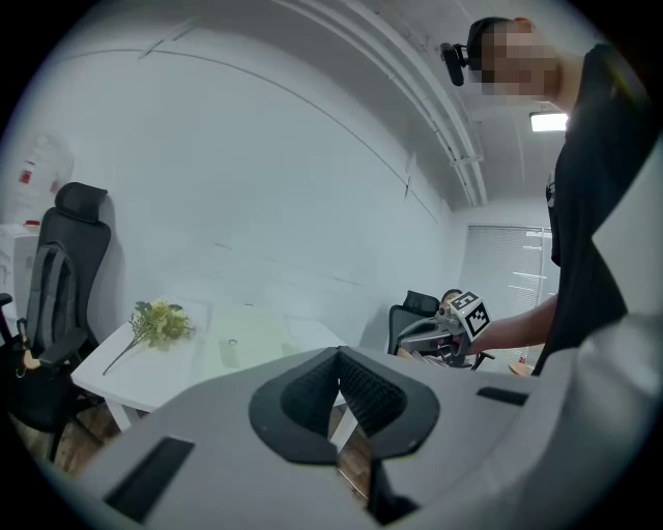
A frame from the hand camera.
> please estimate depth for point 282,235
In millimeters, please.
Approximately 827 millimeters
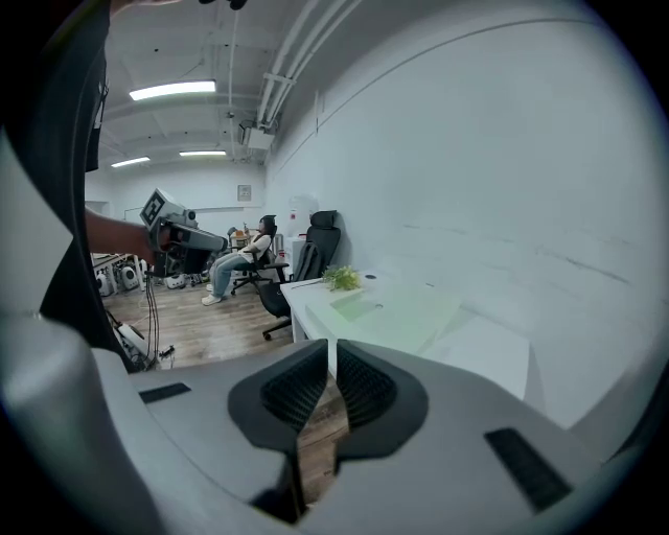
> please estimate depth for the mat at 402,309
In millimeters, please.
Approximately 551 millimeters
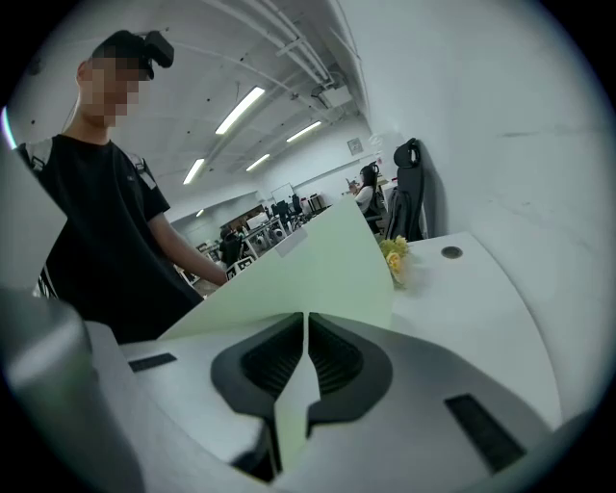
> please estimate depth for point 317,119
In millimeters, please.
Approximately 3759 millimeters
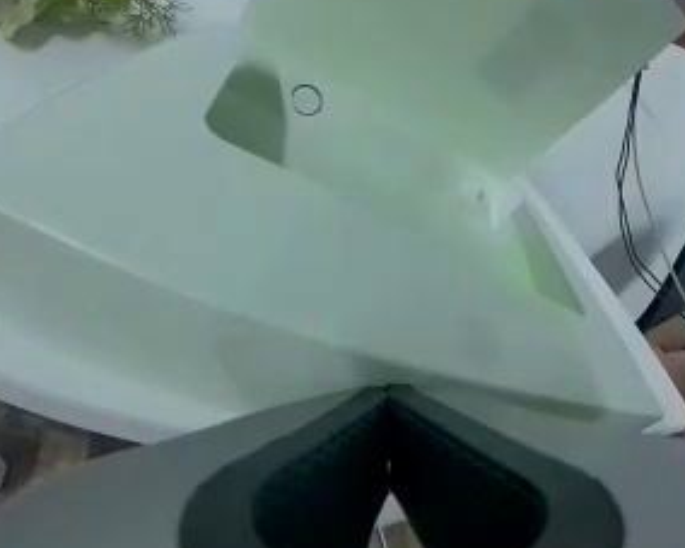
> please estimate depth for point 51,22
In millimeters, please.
Approximately 196 millimeters
